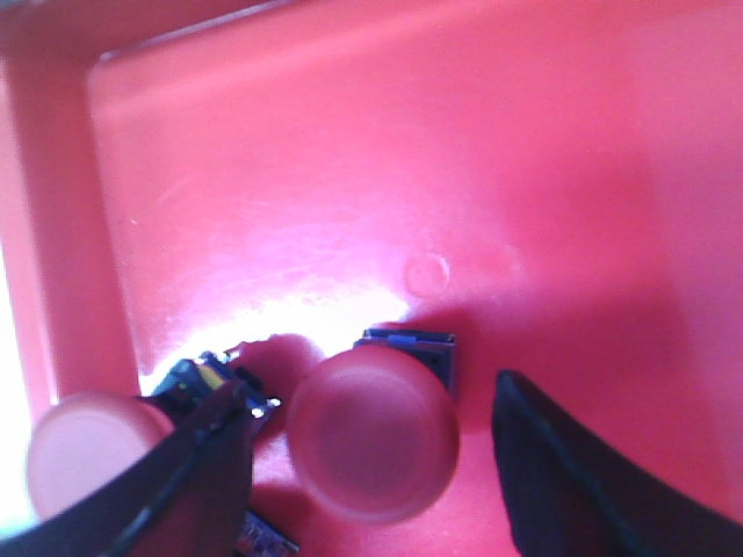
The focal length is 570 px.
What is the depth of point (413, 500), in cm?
11.9
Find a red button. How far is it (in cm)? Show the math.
Pixel: (374, 432)
Endpoints: (311, 372), (438, 499)
Size in pixels = √((438 − 311)² + (499 − 372)²) = 180 px
Actual size ≈ 3.8 cm
Distance = focal length × actual size ÷ size in pixels = 570 × 3.8 ÷ 180 = 12.0 cm
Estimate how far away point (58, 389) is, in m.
0.188
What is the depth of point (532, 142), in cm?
19.2
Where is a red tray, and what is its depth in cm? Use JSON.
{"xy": [348, 173], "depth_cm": 20.3}
